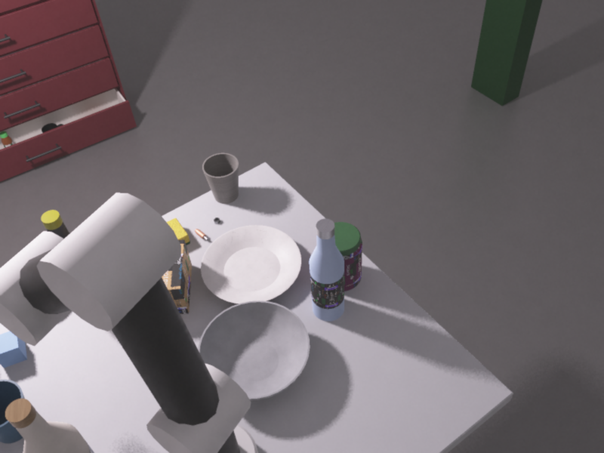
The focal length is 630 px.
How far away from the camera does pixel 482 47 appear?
8.961 feet

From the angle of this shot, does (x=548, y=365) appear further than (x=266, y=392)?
Yes

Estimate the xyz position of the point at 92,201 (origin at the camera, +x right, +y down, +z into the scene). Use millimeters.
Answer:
(-848, -102, 2537)

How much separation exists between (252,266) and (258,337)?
16.8 cm

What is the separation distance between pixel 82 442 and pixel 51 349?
359 mm

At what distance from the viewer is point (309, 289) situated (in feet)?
3.957

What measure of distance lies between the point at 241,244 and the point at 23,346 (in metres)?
0.446

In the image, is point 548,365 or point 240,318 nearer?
point 240,318

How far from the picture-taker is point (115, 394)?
107.9 centimetres

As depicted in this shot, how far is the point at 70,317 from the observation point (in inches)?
46.94

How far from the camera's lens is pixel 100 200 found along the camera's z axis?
8.326 feet

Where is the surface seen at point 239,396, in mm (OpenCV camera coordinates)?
(-83, 228, 838)

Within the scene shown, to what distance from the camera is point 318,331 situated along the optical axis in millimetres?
1142

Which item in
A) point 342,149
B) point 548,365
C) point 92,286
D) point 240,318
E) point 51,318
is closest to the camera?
point 92,286

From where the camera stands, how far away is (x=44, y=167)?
2.689 meters

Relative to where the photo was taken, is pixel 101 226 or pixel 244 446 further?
pixel 244 446

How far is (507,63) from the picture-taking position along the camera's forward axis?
2.652 meters

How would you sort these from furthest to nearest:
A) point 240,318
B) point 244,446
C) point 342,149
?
1. point 342,149
2. point 240,318
3. point 244,446

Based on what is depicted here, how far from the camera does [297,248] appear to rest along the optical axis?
1.247 m

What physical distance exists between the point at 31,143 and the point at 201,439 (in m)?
2.143

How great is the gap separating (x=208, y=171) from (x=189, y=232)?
137 mm

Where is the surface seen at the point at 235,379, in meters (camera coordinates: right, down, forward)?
(-0.114, 0.264, 1.080)

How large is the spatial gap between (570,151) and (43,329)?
2.362 m
